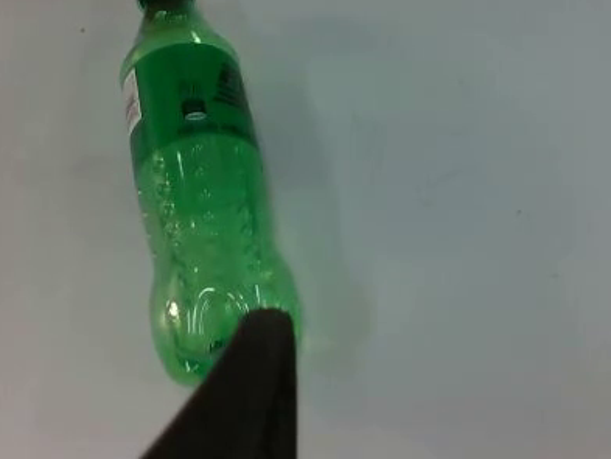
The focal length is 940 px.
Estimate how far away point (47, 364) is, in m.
0.424
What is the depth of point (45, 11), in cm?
57.2
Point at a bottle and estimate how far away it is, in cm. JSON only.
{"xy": [221, 271], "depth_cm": 36.9}
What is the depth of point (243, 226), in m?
0.388
